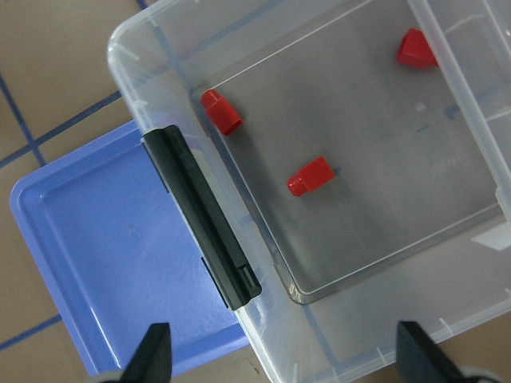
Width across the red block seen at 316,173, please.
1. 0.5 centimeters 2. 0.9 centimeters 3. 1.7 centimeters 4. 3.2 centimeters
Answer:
4
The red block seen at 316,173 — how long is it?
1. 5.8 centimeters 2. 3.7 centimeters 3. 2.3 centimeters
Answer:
1
